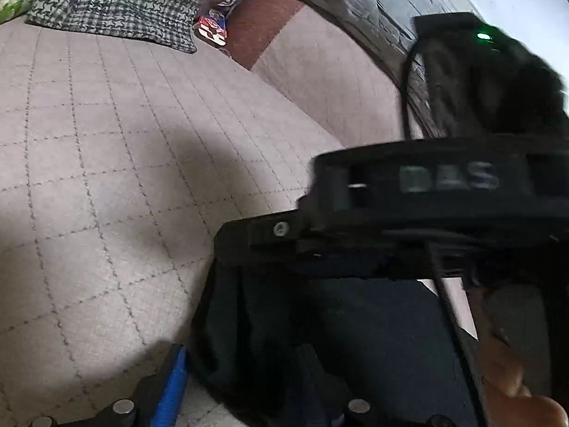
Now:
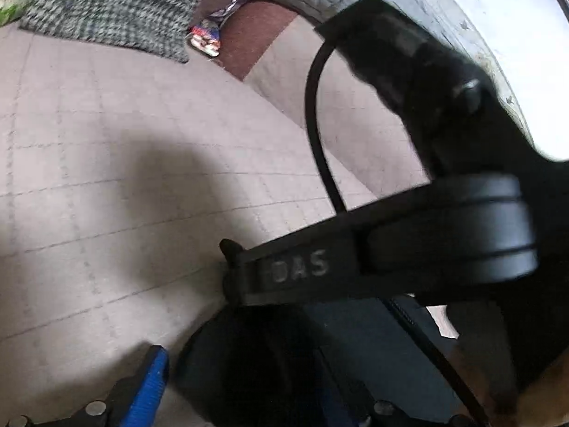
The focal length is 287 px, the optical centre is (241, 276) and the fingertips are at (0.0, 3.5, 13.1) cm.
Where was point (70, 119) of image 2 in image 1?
[84, 110]
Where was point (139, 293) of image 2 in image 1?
[158, 276]
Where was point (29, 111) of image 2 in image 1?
[43, 104]
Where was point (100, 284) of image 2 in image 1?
[119, 267]
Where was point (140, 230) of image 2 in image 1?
[157, 216]
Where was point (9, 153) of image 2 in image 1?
[25, 145]
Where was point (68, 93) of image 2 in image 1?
[80, 85]
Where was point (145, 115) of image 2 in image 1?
[158, 105]
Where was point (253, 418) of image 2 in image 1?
[262, 399]
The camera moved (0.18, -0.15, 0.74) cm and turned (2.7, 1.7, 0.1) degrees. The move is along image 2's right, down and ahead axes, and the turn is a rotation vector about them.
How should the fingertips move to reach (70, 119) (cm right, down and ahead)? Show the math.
Match in image 1: (84, 110)
Lens distortion: too large to triangulate
Depth ≈ 15.0 cm
Right of the camera ≈ -11.8 cm
Down from the camera ≈ -10.9 cm
Offset = (right, down, depth) - fingertips = (-11.8, -10.9, 15.0) - (0.0, 3.5, 13.1) = (-11.8, -14.4, 1.9) cm
Is that point where the fingertips would close? no
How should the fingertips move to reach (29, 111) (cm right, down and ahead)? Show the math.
Match in image 1: (43, 104)
Lens distortion: too large to triangulate
Depth ≈ 12.9 cm
Right of the camera ≈ -14.3 cm
Down from the camera ≈ -11.1 cm
Offset = (right, down, depth) - fingertips = (-14.3, -11.1, 12.9) - (0.0, 3.5, 13.1) = (-14.3, -14.6, -0.2) cm
Is that point where the fingertips would close? no
